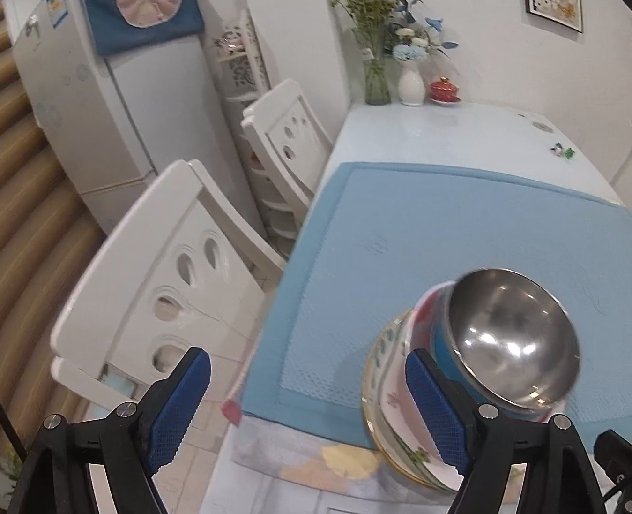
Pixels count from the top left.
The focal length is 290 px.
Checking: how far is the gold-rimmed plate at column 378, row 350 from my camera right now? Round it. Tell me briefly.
Around 0.26 meters.

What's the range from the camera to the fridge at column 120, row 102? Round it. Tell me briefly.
Somewhere near 0.61 meters.

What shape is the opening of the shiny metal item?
Round

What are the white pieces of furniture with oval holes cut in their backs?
They are white chairs.

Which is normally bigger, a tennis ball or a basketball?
A basketball

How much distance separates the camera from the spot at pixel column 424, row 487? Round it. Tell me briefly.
0.19 meters.

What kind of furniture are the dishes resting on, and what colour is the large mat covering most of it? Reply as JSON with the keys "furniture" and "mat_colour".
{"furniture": "table", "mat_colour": "blue"}

